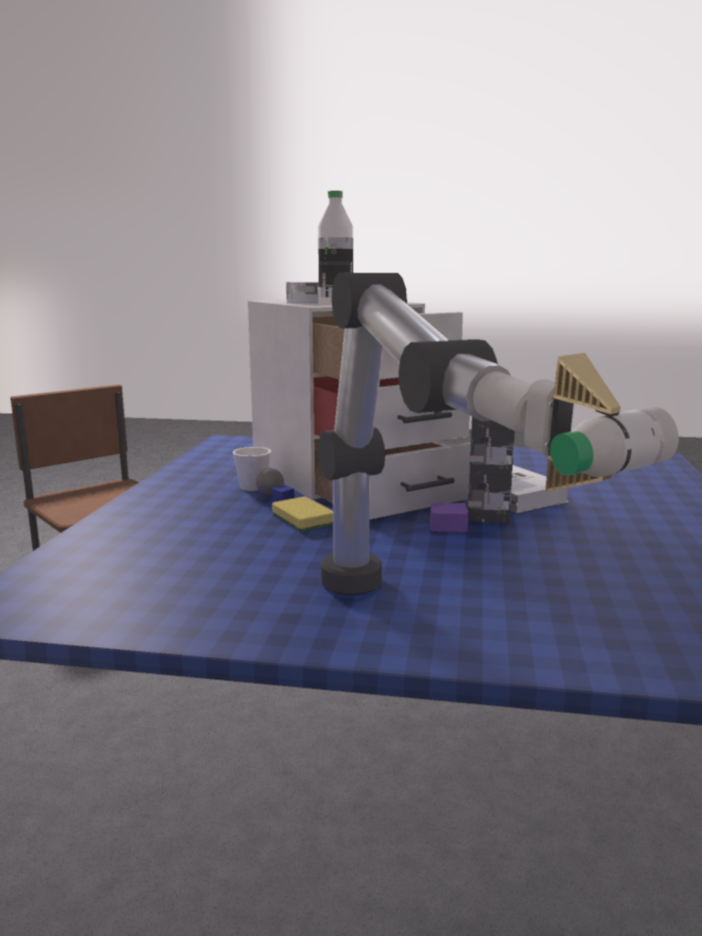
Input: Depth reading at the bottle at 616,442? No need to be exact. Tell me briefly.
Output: Depth: 52 centimetres.
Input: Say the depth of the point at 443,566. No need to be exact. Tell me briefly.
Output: The point at 443,566 sits about 114 centimetres away.
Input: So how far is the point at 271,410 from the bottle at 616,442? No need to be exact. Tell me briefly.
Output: I'd say 111 centimetres.
